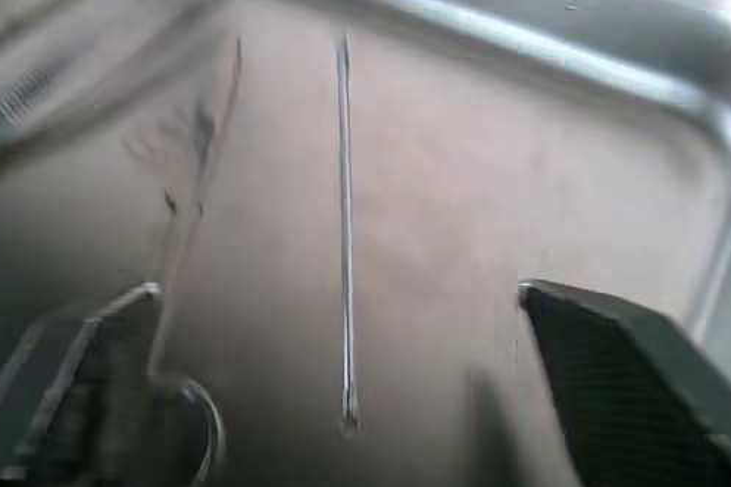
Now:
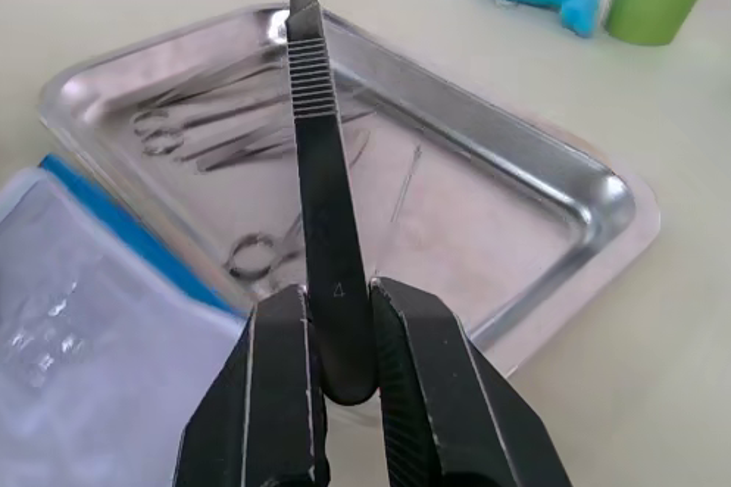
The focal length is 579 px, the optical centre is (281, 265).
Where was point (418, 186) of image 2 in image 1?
[370, 132]
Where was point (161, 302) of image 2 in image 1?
out of view
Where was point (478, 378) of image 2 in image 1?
on the gripper
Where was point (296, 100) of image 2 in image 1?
moved
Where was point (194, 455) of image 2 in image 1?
on the gripper
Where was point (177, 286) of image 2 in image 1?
out of view
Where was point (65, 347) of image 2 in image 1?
out of view
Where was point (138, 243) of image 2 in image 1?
out of view
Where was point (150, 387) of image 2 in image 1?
out of view
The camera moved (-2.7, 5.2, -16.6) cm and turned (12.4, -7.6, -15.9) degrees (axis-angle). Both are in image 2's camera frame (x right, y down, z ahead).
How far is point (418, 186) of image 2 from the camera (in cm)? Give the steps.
Match in image 1: (370, 132)
Lens distortion: small
With the camera's turn undone = (370, 132) rotated by (-12.4, 7.6, 15.9) degrees = (464, 296)
Parallax in y = 296 - 186 = 110 px
Pixels from centre = 296 - 265 = 31 px
Depth = (focal length * move down - pixels from centre * move ahead) / parallax = (579 * 5.2 - 31 * (-16.6)) / 110 = (3010.8 - (-514.6)) / 110 = 3525.4 / 110 = 32.0 cm
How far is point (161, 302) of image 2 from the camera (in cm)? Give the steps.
Match in image 1: out of view, so can't triangulate
Depth by eye ~ 24.3 cm
